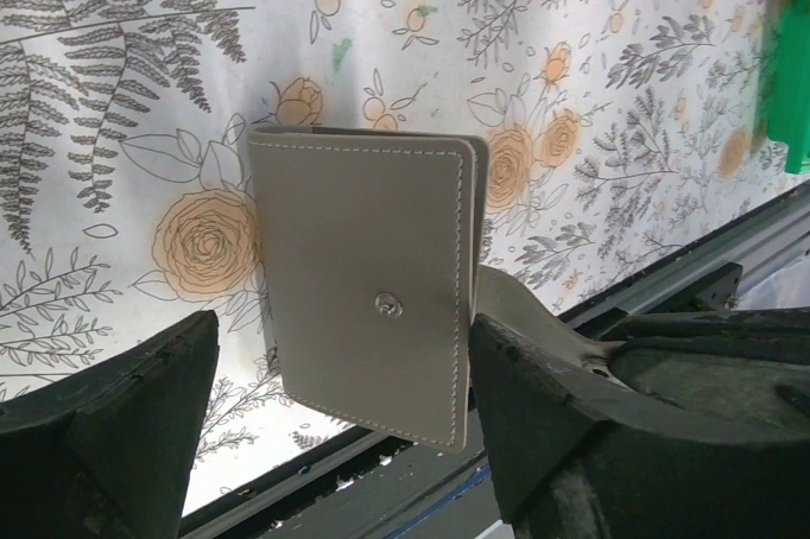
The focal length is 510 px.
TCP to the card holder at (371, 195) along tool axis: 3 cm.
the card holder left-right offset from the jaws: Right 1 cm.
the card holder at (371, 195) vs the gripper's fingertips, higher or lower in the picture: Higher.
